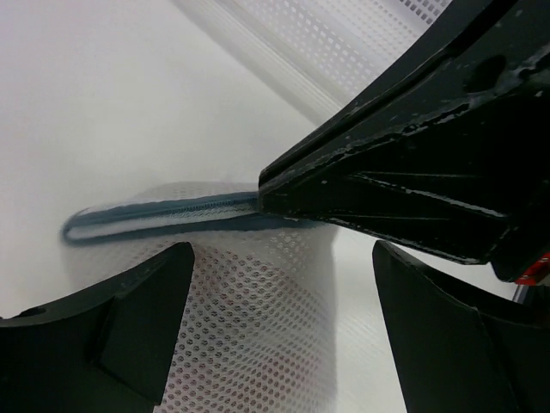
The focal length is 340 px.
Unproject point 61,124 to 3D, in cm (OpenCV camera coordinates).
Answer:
(-22.1, -8.4, 33.7)

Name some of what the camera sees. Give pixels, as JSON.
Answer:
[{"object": "mesh", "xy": [259, 327]}]

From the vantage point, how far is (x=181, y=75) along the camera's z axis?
1.273 ft

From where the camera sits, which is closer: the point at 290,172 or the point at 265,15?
the point at 290,172

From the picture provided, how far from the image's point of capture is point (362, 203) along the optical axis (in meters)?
0.115

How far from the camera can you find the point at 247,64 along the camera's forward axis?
1.361 feet

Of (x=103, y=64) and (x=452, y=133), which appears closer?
(x=452, y=133)

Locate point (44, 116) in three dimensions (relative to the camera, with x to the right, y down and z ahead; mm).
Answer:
(-238, -91, 336)

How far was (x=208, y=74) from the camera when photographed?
1.302 ft

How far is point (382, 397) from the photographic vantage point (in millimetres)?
332

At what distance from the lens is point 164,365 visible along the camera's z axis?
0.116 metres

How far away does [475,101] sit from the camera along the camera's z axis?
0.076 meters

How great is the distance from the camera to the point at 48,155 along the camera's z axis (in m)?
0.325

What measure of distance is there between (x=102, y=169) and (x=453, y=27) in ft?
1.088

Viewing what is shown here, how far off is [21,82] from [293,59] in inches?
11.94

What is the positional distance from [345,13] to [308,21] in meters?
0.161

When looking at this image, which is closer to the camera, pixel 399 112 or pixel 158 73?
pixel 399 112

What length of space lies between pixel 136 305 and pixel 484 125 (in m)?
0.104
